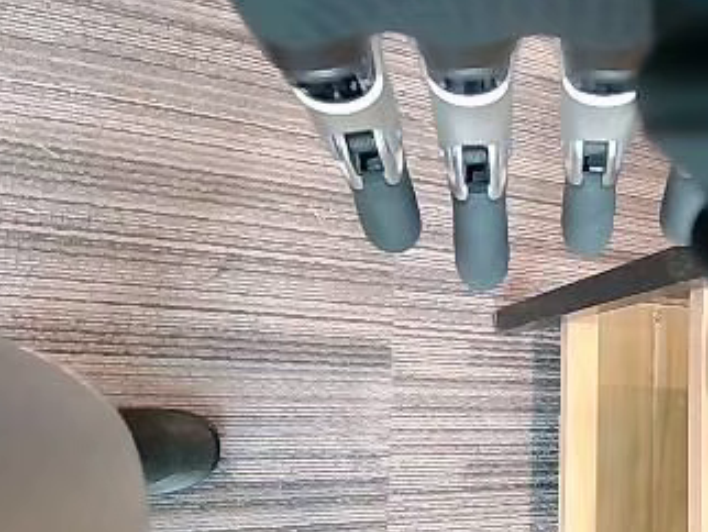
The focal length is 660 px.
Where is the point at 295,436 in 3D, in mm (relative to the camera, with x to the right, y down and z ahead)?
(-48, 140, 553)

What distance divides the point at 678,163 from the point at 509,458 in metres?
0.57

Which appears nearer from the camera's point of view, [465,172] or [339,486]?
[465,172]

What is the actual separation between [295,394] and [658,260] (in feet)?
1.03

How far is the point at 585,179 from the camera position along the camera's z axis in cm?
16.2

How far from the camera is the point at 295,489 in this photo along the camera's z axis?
545mm

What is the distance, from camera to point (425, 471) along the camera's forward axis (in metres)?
0.57

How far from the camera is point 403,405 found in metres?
0.57

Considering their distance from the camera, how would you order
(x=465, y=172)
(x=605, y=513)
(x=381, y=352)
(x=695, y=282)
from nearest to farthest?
(x=465, y=172) → (x=695, y=282) → (x=605, y=513) → (x=381, y=352)

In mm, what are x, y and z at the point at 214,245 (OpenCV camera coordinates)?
(-105, -14, 568)

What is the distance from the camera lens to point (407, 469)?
1.857 ft

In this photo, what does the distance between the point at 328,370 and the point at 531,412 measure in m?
0.20

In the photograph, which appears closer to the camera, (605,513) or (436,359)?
(605,513)

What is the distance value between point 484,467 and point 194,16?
441 mm

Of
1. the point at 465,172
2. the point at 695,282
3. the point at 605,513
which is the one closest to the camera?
the point at 465,172

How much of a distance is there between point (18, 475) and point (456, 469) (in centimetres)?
45.7

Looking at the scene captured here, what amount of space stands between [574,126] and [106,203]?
47.0 cm

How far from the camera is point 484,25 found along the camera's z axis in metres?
0.09

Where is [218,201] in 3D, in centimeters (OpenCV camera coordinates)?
(-10.2, -4.8, 57.5)

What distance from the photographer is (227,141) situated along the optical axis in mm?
585

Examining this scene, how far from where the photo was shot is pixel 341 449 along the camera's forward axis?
0.56 meters

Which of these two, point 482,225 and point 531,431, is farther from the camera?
point 531,431

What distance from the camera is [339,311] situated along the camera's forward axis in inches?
22.82
